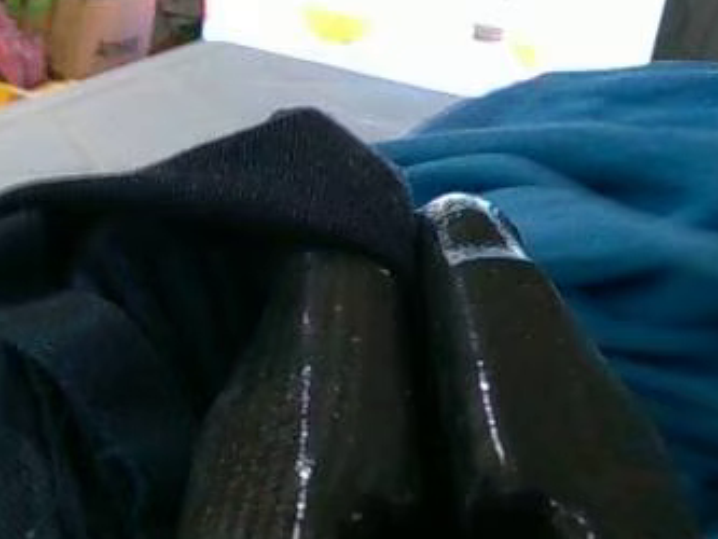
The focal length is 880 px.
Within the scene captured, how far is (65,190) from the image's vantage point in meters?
0.088

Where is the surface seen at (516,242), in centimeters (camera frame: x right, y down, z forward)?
(1.5, -0.3, 8.5)

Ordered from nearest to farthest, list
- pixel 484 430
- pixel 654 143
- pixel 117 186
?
pixel 484 430 < pixel 117 186 < pixel 654 143

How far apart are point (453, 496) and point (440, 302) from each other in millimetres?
18

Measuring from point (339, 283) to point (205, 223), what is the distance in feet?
0.057

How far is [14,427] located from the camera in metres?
0.079

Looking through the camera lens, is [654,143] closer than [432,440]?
No

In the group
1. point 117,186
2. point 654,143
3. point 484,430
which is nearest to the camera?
point 484,430

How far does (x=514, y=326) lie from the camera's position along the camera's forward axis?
7.0cm

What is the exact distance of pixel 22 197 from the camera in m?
0.089

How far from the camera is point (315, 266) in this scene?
0.080 m

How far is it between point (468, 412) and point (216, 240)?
0.035 m

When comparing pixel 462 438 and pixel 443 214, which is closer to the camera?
pixel 462 438

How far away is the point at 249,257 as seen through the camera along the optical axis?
8.7 centimetres

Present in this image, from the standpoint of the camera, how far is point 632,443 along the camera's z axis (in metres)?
0.064

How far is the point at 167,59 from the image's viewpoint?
77.0 cm

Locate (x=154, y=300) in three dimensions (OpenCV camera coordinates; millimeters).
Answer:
(-21, 3, 87)

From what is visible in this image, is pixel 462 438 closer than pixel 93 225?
Yes

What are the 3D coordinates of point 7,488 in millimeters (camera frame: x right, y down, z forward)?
(-30, 19, 75)

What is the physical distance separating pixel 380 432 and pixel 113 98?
644 mm

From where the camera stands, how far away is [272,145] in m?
0.090

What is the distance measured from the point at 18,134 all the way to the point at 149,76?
0.184 meters
